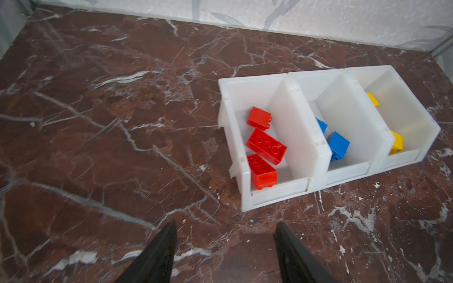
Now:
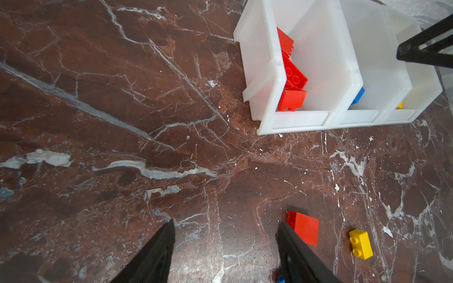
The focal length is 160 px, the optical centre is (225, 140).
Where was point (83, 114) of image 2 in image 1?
[106, 217]
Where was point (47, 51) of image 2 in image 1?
[86, 174]
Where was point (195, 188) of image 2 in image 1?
[191, 269]
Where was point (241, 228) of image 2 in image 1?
out of view
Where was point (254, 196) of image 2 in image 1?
[249, 271]
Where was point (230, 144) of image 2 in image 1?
[222, 221]
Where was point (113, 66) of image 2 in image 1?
[127, 174]
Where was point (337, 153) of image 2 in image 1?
[337, 209]
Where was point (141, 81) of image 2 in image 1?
[147, 180]
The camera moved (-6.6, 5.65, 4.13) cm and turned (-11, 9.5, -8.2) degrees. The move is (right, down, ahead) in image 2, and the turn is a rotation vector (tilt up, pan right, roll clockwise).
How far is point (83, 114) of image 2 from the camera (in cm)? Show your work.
Match in image 1: (106, 217)
Lens distortion: small, but non-square pixels can throw off triangulation
Estimated depth: about 16.2 cm
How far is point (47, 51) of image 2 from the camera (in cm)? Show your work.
Match in image 1: (86, 174)
Lens distortion: small, but non-square pixels can throw off triangulation
Estimated depth: about 16.2 cm
